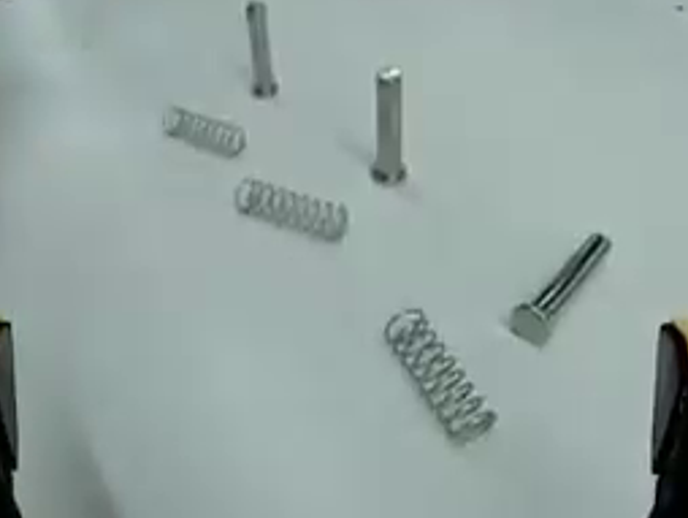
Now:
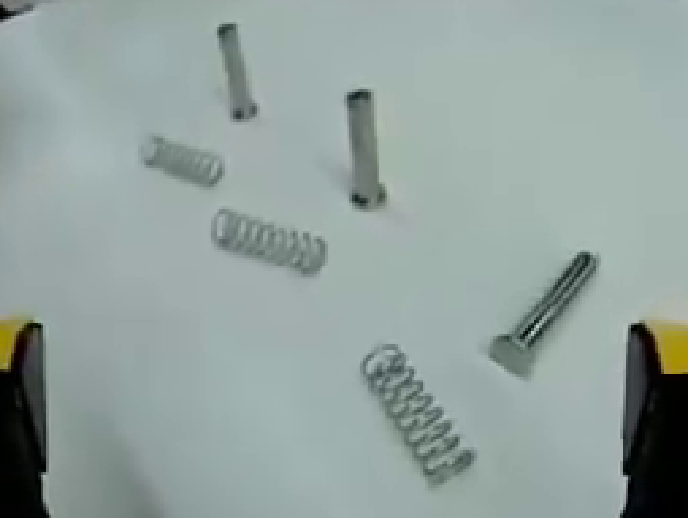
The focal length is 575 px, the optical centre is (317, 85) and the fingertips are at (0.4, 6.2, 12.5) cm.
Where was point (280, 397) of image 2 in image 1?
[302, 357]
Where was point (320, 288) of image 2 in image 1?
[342, 256]
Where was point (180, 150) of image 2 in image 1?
[203, 121]
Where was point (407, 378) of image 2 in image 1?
[430, 341]
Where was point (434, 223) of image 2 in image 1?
[451, 202]
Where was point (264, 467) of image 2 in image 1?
[285, 426]
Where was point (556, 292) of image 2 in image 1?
[572, 269]
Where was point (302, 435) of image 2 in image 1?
[324, 394]
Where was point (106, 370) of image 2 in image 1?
[122, 327]
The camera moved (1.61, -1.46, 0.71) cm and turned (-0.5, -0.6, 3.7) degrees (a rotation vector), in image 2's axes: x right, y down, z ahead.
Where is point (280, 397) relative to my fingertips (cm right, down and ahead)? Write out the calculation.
Same point in image 1: (302, 357)
Lens distortion: too large to triangulate
Depth ≈ 18.1 cm
Right of the camera ≈ -1.3 cm
Down from the camera ≈ 11.0 cm
Offset = (right, down, depth) - fingertips = (-1.3, 11.0, 18.1) - (0.4, 6.2, 12.5) = (-1.7, 4.8, 5.6) cm
Between the fingers? no
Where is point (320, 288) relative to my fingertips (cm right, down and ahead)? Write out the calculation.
Same point in image 1: (342, 256)
Lens distortion: small
Corrected for the turn = (342, 256) rotated by (0.5, 0.6, -3.7) degrees = (359, 249)
Disparity in x = 359 - 320 = 39 px
Pixels from centre = 359 - 317 = 42 px
Depth = (focal length × move right - pixels from centre × move ahead) / disparity = (575 × 1.61 - 42 × 0.71) / 39 = (925.75 - 29.82) / 39 = 895.93 / 39 = 23.0 cm
Right of the camera ≈ 0.2 cm
Down from the camera ≈ 8.5 cm
Offset = (right, down, depth) - fingertips = (0.2, 8.5, 23.0) - (0.4, 6.2, 12.5) = (-0.2, 2.3, 10.5) cm
Between the fingers? no
